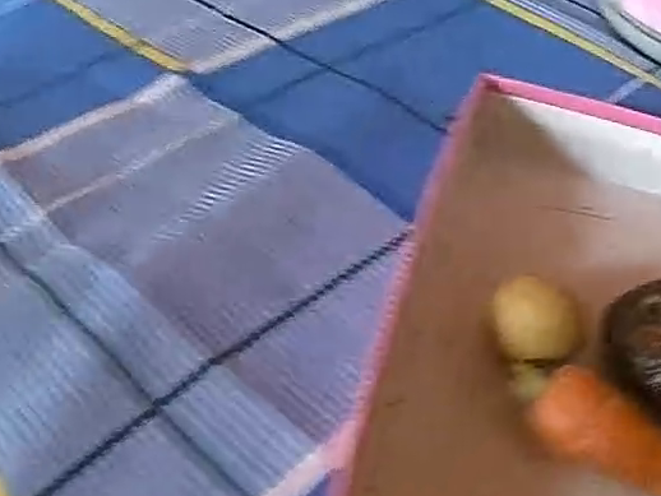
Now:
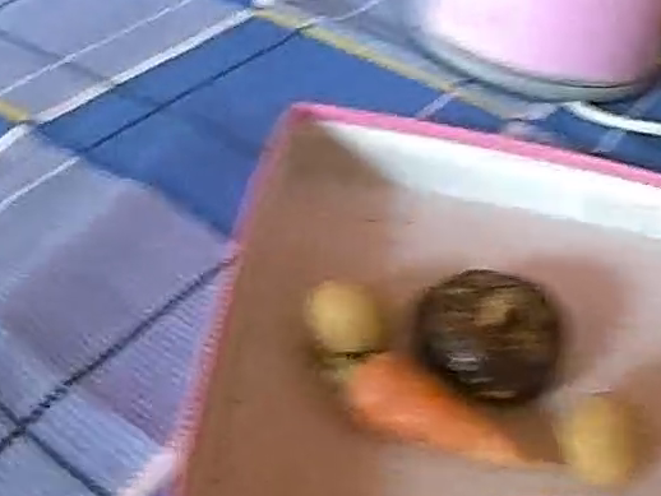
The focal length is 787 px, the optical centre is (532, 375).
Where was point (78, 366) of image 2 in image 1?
[225, 344]
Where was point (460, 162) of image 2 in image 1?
[659, 156]
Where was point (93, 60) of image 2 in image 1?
[254, 13]
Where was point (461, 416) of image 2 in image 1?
[650, 443]
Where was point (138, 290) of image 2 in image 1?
[297, 265]
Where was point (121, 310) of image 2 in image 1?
[277, 286]
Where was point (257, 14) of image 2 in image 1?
out of view
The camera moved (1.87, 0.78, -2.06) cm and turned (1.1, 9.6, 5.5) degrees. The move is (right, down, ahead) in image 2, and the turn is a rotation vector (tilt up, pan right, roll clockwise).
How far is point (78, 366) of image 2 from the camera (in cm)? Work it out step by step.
In image 1: (225, 344)
Lens distortion: too large to triangulate
Depth: about 19.9 cm
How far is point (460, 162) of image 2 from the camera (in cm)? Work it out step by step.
In image 1: (659, 156)
Lens distortion: too large to triangulate
Depth: about 29.1 cm
